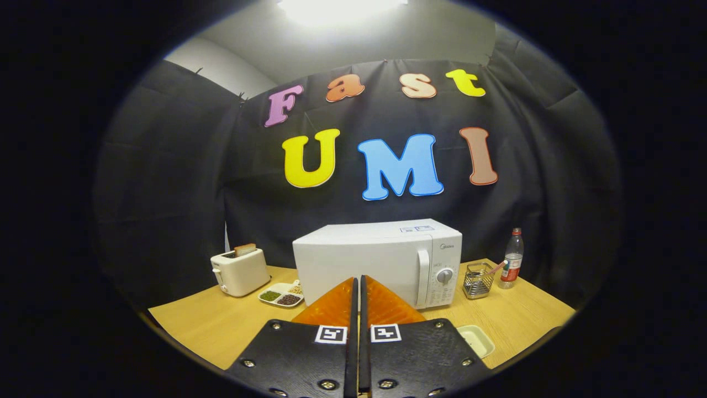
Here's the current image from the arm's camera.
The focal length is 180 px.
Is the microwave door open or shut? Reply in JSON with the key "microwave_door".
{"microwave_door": "shut"}
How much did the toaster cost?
Can't tell from the photo.
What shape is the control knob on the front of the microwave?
The knob is round.
Point (486, 156) is how far from the camera (inches)? Return JSON.
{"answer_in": 24.7}
Depth check: is point (475, 126) in front of point (330, 236) from the camera's point of view? Return JSON.
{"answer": false}
Compare the depth of the toaster at (239, 270) and point (313, 207); which is closer to the camera? Return JSON.
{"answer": "toaster at (239, 270)"}
I need to know if the white microwave at (378, 260) is closer than 29 inches to the camera. Return JSON.
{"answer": true}
